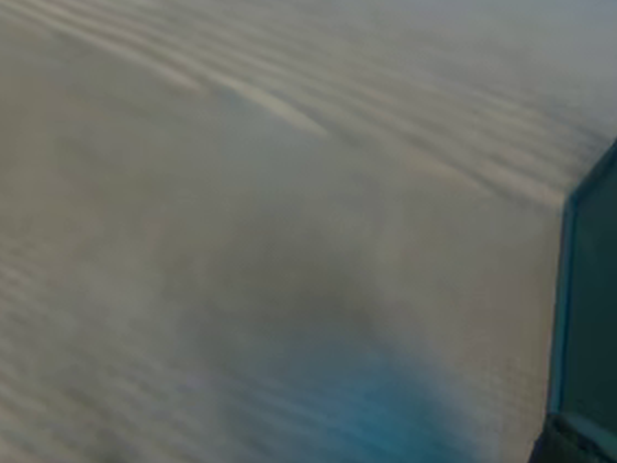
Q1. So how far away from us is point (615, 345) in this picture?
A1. 24.2 cm

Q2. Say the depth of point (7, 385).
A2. 22.1 cm

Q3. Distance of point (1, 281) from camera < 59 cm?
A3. Yep

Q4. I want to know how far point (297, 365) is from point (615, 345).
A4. 10.1 cm

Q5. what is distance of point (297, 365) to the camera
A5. 25.4 cm

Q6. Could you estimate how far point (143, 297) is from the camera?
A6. 25.4 cm

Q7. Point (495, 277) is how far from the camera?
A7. 30.2 cm

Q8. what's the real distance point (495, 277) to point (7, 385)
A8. 19.1 cm

